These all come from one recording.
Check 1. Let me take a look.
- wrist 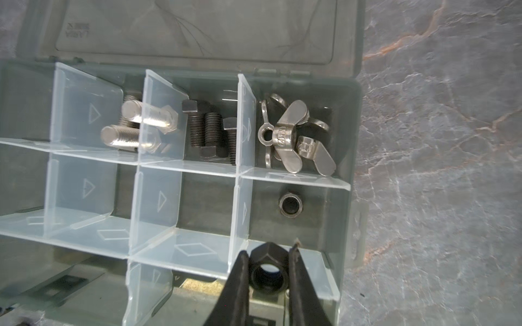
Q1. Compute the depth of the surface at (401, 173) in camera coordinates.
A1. 165 mm

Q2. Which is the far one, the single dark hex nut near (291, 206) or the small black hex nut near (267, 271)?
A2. the single dark hex nut

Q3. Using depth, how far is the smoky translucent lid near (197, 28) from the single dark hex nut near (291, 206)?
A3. 187 mm

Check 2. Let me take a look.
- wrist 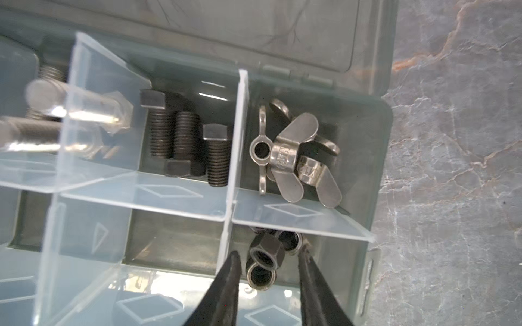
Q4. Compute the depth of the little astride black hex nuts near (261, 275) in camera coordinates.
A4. 132 mm

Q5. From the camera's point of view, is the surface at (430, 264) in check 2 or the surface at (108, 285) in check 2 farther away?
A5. the surface at (430, 264) in check 2

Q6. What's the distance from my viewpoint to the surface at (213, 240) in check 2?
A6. 136 mm

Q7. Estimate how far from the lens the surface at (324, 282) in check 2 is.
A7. 73 mm

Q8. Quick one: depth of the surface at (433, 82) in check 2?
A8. 151 mm

